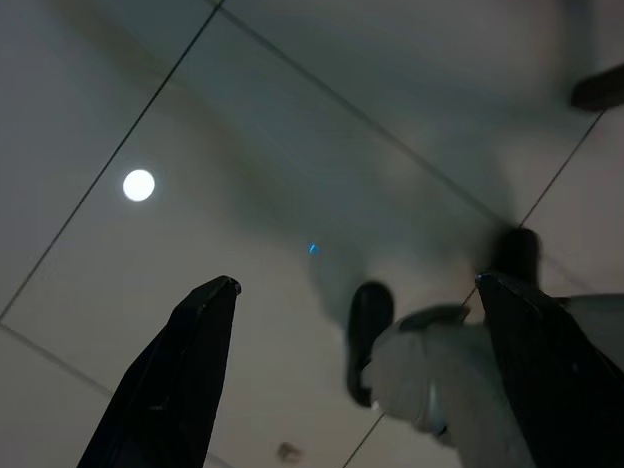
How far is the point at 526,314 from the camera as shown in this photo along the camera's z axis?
87mm

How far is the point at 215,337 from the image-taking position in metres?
0.09

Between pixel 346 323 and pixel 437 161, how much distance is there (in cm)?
29.0

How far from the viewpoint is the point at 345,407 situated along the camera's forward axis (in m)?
0.65

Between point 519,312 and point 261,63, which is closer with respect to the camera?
point 519,312

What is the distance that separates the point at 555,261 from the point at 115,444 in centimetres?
71.4

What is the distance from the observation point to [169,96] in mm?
608

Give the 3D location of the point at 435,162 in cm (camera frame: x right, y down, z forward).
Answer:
(19.2, -11.1, 62.7)

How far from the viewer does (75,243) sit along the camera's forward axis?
615 mm

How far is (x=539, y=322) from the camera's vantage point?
0.268 feet

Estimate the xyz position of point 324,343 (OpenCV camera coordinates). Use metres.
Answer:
(0.020, 0.171, 0.632)

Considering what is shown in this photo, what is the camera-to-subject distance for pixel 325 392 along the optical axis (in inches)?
25.17

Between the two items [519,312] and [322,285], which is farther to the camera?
[322,285]

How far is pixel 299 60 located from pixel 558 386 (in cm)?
61.5

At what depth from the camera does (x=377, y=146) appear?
2.065 ft

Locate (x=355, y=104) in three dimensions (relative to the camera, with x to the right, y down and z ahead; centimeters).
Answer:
(6.7, -19.8, 61.9)

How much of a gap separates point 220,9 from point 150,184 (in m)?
0.28

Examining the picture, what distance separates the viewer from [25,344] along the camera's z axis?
623mm

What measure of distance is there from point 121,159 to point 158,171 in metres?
0.06

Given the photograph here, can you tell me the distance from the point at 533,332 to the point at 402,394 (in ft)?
0.86
